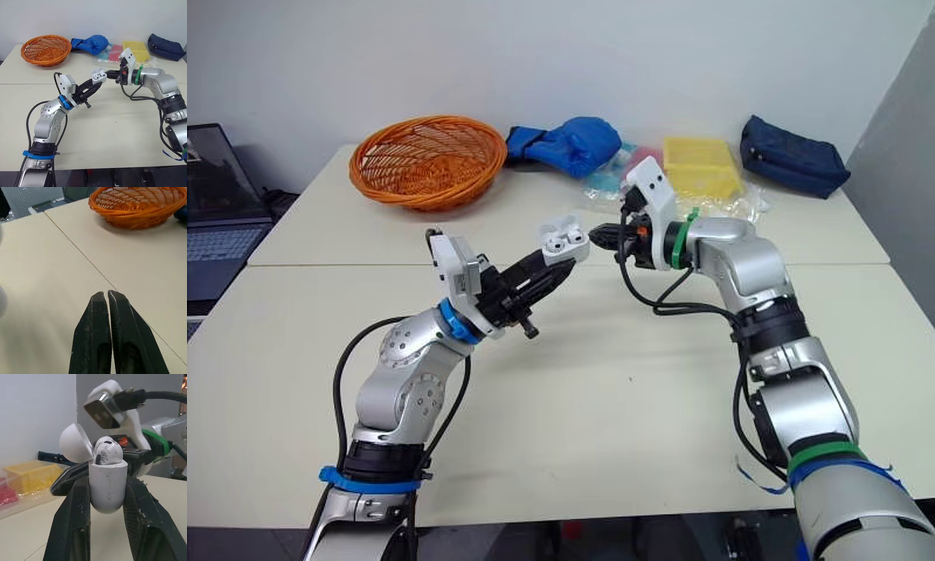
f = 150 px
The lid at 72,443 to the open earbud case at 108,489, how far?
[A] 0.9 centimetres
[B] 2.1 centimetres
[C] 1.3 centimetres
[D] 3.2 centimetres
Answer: [D]
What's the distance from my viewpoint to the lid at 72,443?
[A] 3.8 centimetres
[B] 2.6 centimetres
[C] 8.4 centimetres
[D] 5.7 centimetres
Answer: [C]
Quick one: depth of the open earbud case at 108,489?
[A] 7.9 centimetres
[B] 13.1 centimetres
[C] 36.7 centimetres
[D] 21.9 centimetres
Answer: [A]
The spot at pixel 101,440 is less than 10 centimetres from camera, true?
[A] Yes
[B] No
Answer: [A]
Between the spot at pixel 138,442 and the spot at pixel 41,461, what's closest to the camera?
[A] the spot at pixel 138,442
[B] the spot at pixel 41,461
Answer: [A]
